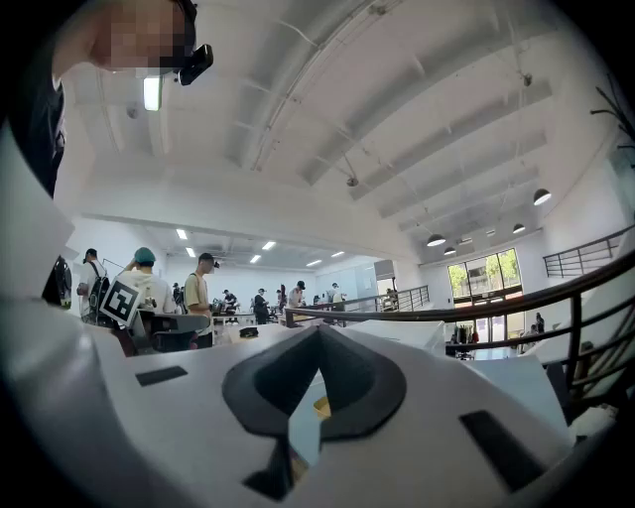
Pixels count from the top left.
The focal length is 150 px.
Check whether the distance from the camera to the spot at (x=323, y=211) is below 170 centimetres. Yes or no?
No.
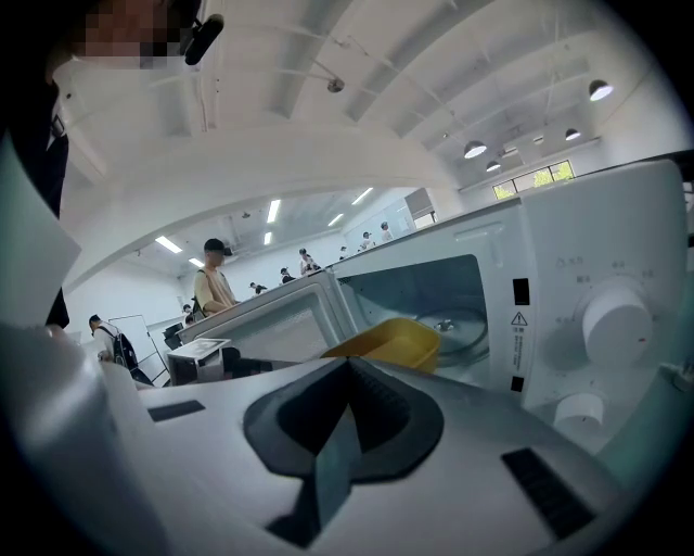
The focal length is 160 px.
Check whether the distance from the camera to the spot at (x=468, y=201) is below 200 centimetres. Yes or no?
No.
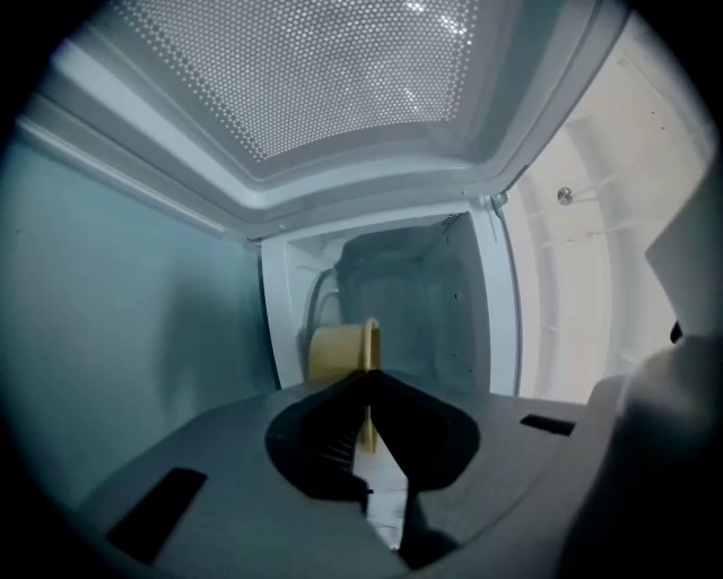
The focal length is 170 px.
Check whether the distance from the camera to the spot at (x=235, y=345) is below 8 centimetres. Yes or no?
No.
